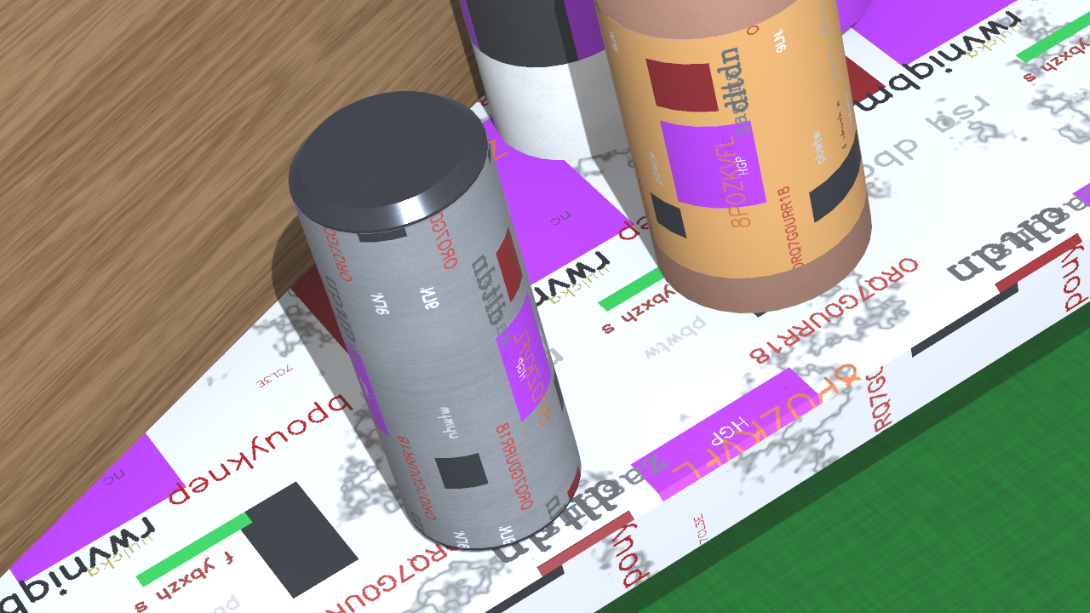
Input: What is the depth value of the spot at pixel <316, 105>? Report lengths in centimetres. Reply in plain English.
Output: In this image, the depth of the spot at pixel <316, 105> is roughly 84.9 cm.
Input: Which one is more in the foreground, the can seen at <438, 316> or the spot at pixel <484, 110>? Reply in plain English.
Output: Of the can seen at <438, 316> and the spot at pixel <484, 110>, the lower depth value goes to the can seen at <438, 316>.
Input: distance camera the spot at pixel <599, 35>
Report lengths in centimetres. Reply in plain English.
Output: The image puts the spot at pixel <599, 35> at a depth of 85.2 cm.
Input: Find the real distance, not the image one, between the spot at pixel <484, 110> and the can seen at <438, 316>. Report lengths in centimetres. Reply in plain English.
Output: The straight-line distance between the spot at pixel <484, 110> and the can seen at <438, 316> is 22.1 cm.
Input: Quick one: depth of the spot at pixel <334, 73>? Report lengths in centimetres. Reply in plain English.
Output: The depth of the spot at pixel <334, 73> is 85.1 cm.
